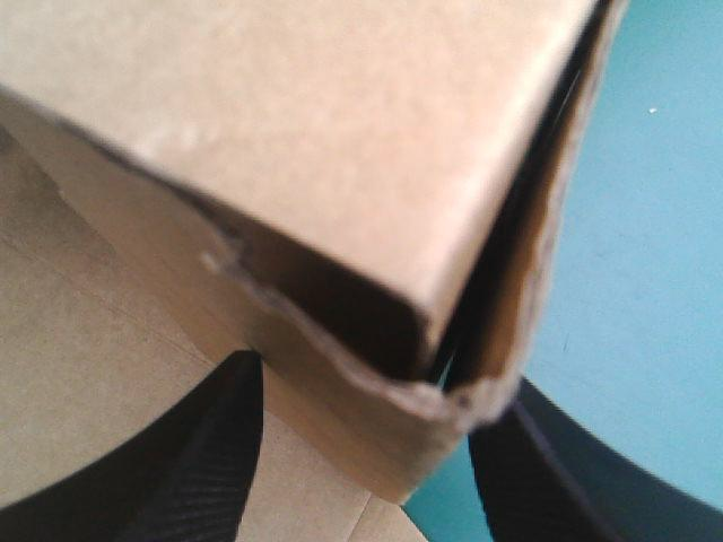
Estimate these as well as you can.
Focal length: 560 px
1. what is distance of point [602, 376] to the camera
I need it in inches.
Estimated at 9.0 in.
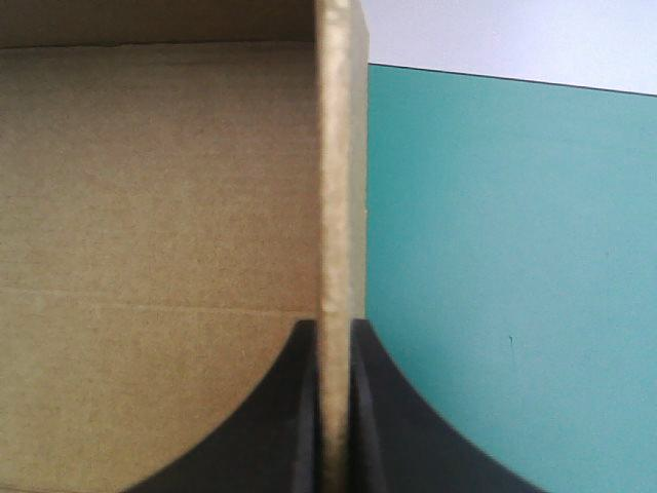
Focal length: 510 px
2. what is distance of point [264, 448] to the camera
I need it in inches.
Estimated at 2.7 in.
